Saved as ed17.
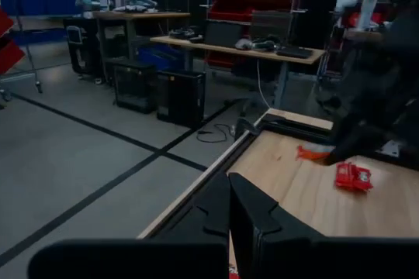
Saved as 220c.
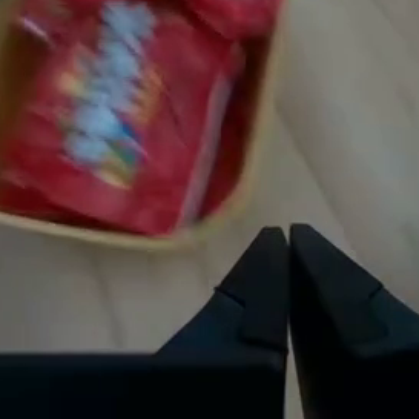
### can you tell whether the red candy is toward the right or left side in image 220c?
left

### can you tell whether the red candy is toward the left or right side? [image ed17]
right

